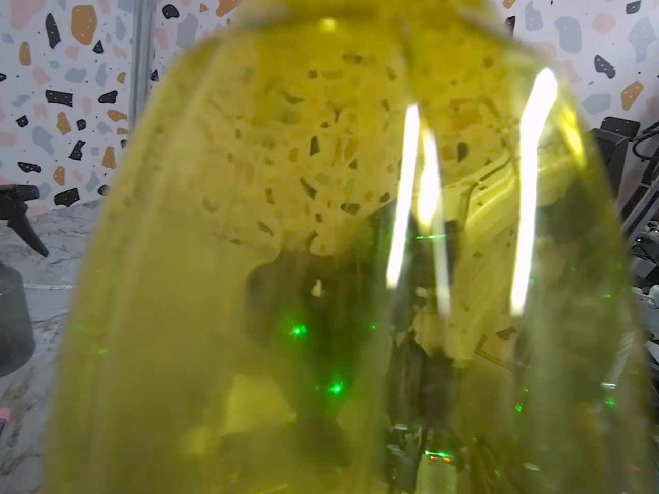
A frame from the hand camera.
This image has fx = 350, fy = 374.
The distance from the camera to the surface at <640, 116> is 0.596 m.
Comparing the surface at <103, 38> with the surface at <122, 128>, the object at greater depth is the surface at <122, 128>.
Of the surface at <24, 330> and the surface at <175, 49>, the camera is closer to the surface at <24, 330>.
